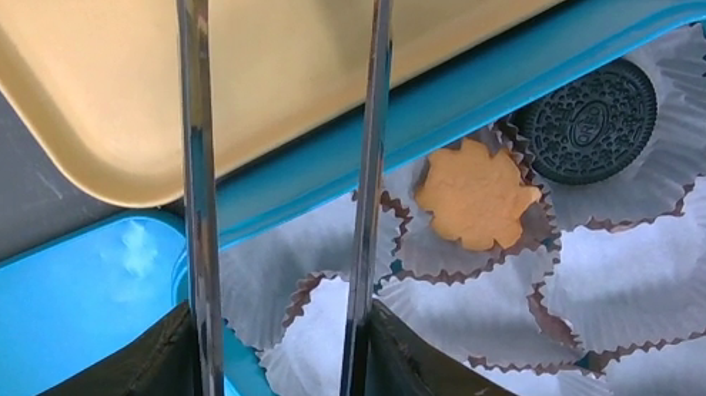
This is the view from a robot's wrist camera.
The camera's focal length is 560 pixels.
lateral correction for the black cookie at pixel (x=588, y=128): 11 cm right
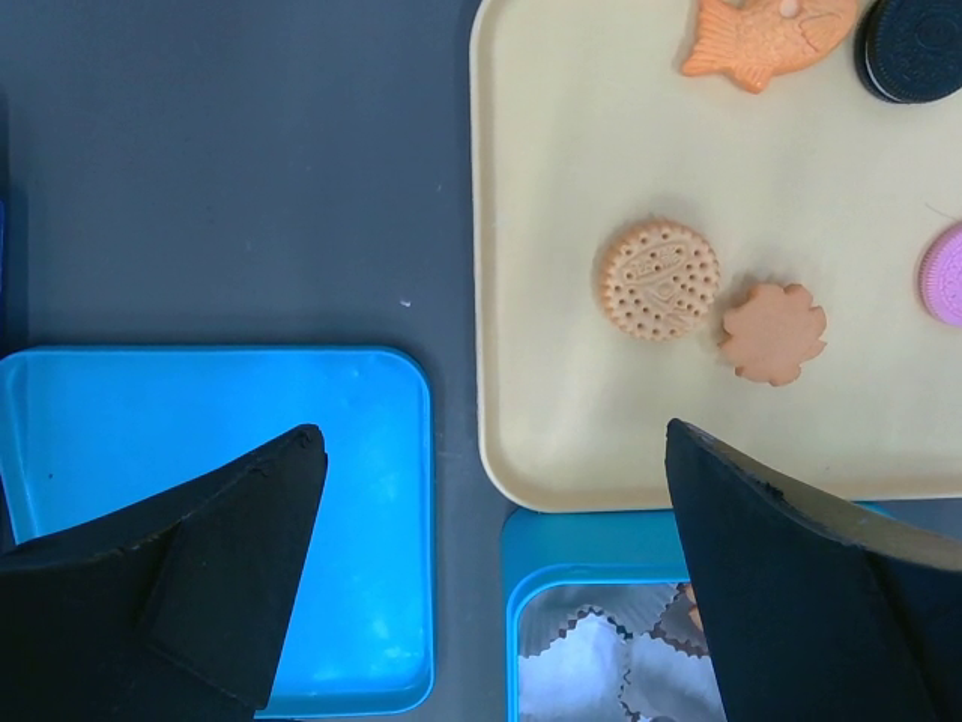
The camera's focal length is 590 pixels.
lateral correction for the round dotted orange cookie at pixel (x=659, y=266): 7 cm right
